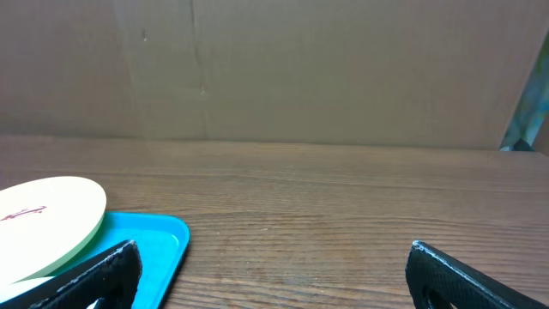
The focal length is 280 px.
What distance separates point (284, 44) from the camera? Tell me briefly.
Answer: 21 inches from the camera.
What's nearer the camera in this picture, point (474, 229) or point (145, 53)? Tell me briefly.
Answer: Closer: point (474, 229)
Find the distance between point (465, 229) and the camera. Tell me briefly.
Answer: Roughly 14 inches.
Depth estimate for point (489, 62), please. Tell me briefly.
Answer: Maybe 20 inches.
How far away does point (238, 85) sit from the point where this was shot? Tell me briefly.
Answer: About 22 inches from the camera.
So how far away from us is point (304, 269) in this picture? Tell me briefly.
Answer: It's 12 inches away.
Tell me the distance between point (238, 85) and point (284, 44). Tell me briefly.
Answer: Best guess: 5 inches.
